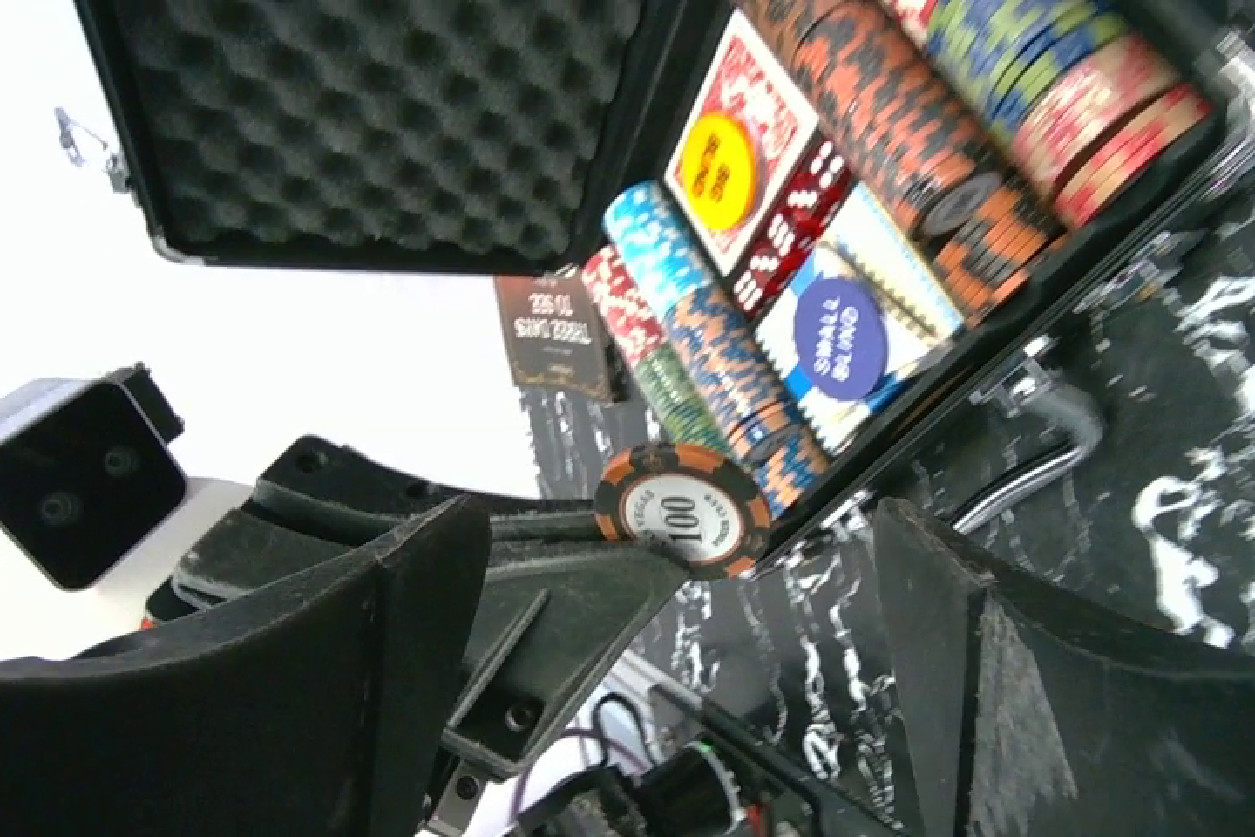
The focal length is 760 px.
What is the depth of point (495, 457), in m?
0.738
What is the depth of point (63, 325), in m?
0.541
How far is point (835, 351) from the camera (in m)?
0.284
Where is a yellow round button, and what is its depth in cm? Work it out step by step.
Position in the image: (717, 166)
Edge pixels: (715, 113), (724, 230)
Size in pixels = sqrt((724 - 715)^2 + (230 - 113)^2) = 117 px
Actual size ≈ 4.7 cm
Depth = focal length * actual size / size in pixels = 760 * 4.7 / 117 = 30.5 cm
